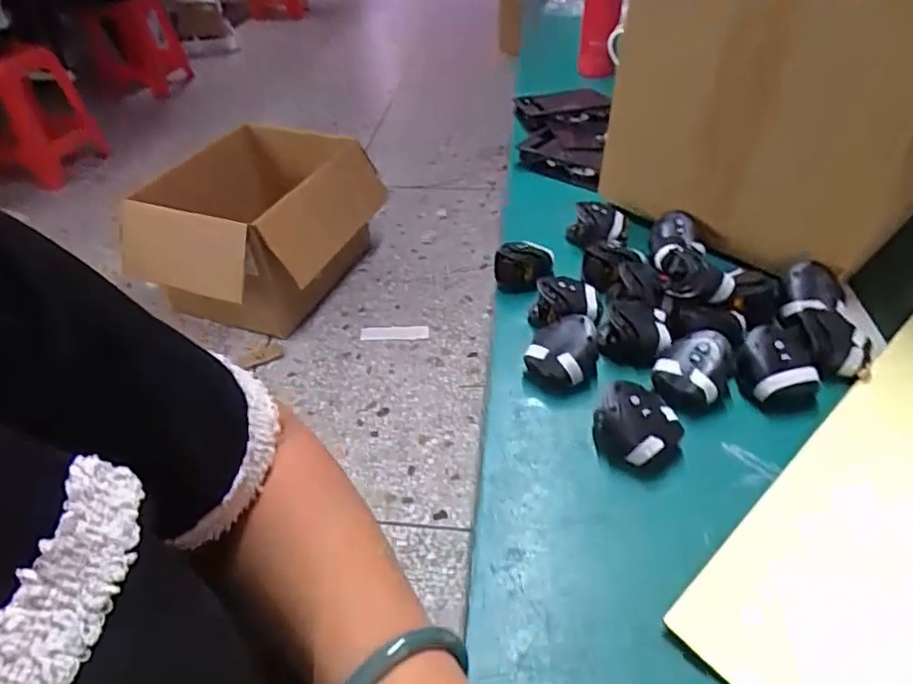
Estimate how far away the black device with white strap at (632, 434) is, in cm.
42.9
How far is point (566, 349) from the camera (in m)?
0.47
